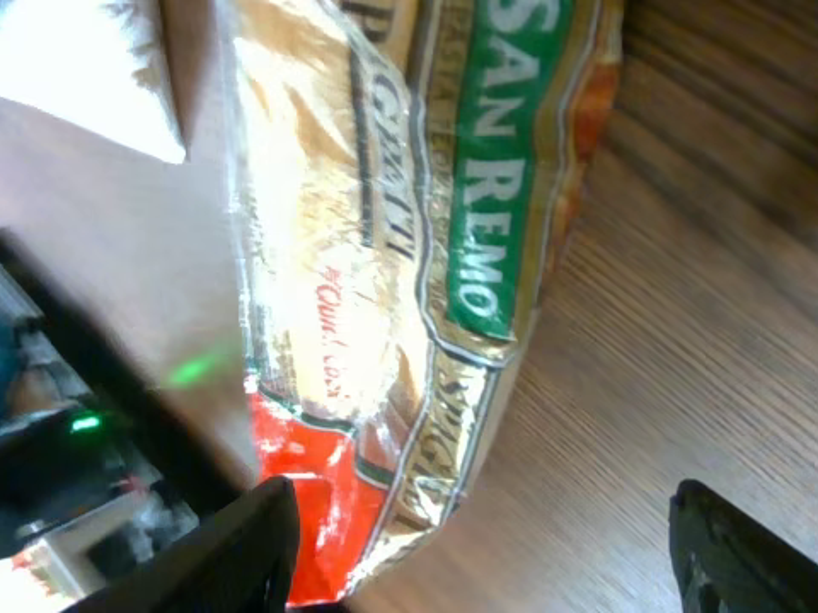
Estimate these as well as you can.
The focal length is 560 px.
The white packet seen at [65, 57] lies to the gripper's left.
To be level with the white packet seen at [65, 57], the gripper must still advance 12.7 cm.
